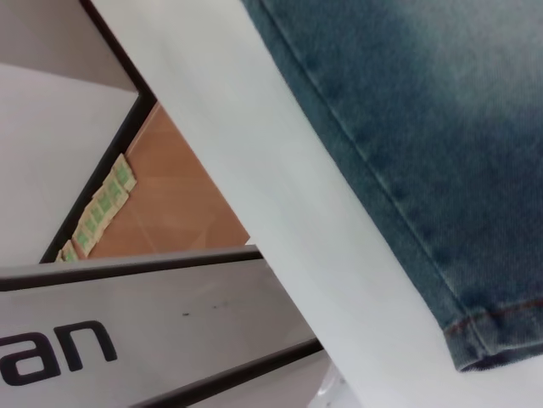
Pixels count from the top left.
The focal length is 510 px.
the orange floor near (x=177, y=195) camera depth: 134.4 cm
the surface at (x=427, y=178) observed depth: 23.6 cm
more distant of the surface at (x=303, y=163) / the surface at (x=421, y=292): the surface at (x=303, y=163)
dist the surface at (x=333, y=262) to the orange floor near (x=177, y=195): 111.5 cm
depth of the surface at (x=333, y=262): 26.8 cm
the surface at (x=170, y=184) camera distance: 136.0 cm
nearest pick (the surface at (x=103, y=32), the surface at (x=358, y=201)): the surface at (x=358, y=201)
